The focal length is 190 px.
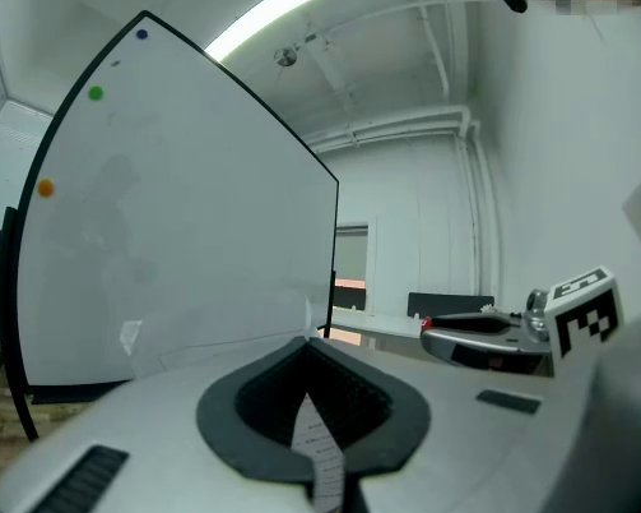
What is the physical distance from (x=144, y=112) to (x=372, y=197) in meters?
2.265

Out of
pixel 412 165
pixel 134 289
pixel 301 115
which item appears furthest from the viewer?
pixel 301 115

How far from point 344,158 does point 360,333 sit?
221.1 centimetres

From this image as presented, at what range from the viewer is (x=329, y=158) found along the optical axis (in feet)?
8.567

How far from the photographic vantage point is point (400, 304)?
1.935 metres

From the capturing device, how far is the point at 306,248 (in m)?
0.864

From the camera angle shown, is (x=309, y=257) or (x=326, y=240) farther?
(x=326, y=240)

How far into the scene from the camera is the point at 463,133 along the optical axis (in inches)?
64.87

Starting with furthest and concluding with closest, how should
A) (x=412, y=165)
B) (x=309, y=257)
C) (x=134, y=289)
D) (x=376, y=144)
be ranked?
(x=376, y=144), (x=412, y=165), (x=309, y=257), (x=134, y=289)

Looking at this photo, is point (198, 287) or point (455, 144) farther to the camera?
point (455, 144)

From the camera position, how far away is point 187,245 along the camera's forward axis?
39.7cm

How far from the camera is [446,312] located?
1629mm

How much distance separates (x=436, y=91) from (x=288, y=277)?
3.068 m

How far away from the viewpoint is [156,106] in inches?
10.73

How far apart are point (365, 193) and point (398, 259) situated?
2.967 ft

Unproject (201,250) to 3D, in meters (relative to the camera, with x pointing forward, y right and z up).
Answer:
(0.432, -0.297, 0.012)

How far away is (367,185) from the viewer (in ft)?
7.492

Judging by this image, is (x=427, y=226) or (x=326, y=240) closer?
(x=326, y=240)

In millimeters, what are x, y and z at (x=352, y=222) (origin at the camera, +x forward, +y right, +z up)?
(2311, 391, 410)

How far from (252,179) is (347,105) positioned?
2650 mm

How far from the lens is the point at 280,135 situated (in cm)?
67.2

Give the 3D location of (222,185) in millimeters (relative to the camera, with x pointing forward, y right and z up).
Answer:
(470, -270, 195)

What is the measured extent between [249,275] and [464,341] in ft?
1.814
